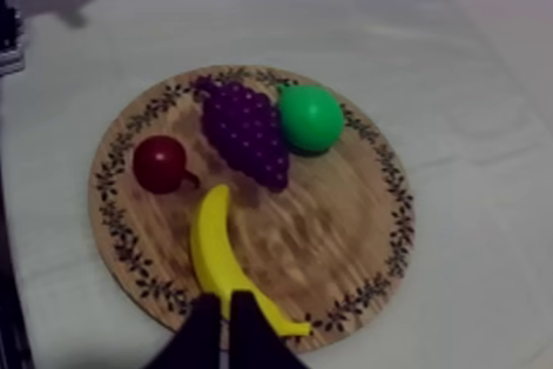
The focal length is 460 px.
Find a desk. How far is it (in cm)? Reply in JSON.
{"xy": [493, 176], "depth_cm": 47.4}
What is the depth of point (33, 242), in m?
0.365
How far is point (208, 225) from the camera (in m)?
0.358
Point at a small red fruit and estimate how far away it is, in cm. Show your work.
Position in the image: (157, 163)
Endpoints: (151, 136), (168, 192)
Size in the image = √((168 − 151)² + (192 − 136)²) = 59 px
Physical size ≈ 5.1 cm
Distance = focal length × physical size / size in the image = 460 × 5.1 / 59 = 39.8 cm
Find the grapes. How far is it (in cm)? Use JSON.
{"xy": [247, 131], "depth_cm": 39.3}
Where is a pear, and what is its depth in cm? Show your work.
Position in the image: (311, 119)
Endpoints: (311, 85), (311, 154)
Size in the image = 154 − 85 = 69 px
Physical size ≈ 6.6 cm
Distance = focal length × physical size / size in the image = 460 × 6.6 / 69 = 44.0 cm
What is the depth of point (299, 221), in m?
0.410
